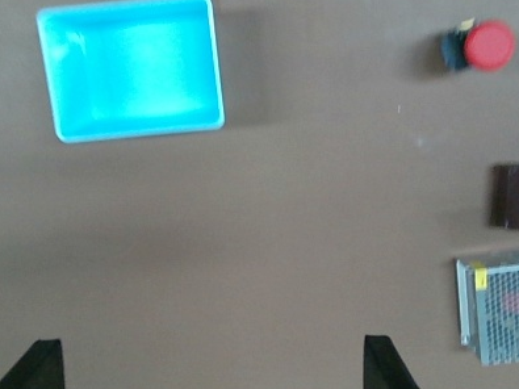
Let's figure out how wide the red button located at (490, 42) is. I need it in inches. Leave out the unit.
1.5
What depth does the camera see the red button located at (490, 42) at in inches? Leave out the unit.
15.8
